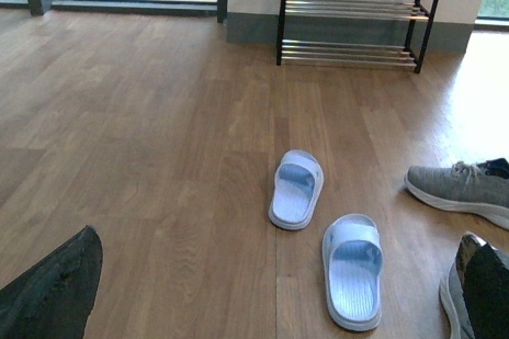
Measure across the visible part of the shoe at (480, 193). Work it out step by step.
True size ≈ 10.8 cm
Opposite edges: (474, 212), (491, 160)
Apparent size = √((491 − 474)² + (212 − 160)²) = 55 px
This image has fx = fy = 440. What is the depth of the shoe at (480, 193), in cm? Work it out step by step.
Depth = focal length × true size ÷ apparent size = 440 × 10.8 ÷ 55 = 86.4 cm
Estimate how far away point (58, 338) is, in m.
0.081
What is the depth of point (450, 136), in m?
1.145
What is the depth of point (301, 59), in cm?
157.1
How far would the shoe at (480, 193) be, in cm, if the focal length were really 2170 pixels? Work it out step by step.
Depth = focal length × true size ÷ apparent size = 2170 × 10.8 ÷ 55 = 426.1 cm
